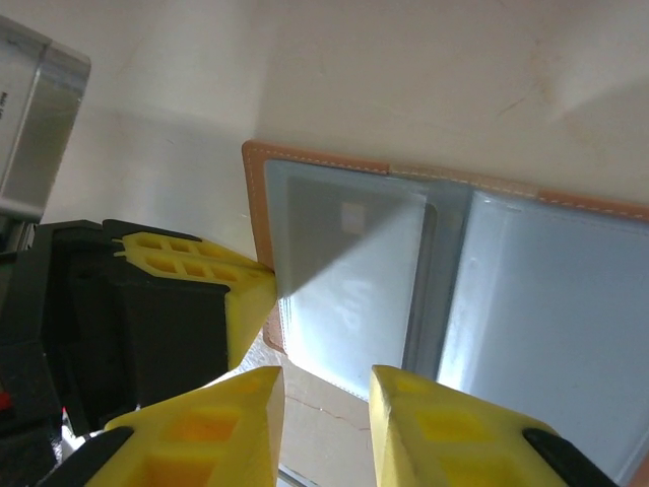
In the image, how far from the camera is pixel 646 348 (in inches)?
4.07

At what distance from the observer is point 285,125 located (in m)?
0.144

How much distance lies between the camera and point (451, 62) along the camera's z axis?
0.108 m

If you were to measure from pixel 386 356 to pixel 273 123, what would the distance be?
96 mm

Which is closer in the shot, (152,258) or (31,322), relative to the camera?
(31,322)

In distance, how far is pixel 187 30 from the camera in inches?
5.91

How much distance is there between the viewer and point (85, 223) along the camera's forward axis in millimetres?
142

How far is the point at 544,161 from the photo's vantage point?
4.19 inches

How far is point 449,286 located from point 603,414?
2.24 inches

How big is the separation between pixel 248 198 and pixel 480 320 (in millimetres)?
100

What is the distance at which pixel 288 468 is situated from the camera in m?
0.248

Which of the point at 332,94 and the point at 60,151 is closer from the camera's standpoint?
the point at 60,151

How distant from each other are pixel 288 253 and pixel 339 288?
0.084 feet

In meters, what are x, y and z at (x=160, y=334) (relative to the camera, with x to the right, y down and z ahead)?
(-0.053, 0.030, 0.130)

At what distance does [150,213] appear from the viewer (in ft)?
0.690

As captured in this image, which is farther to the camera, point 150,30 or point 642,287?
point 150,30

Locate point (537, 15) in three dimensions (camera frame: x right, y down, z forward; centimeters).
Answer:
(5.1, -5.4, 9.5)
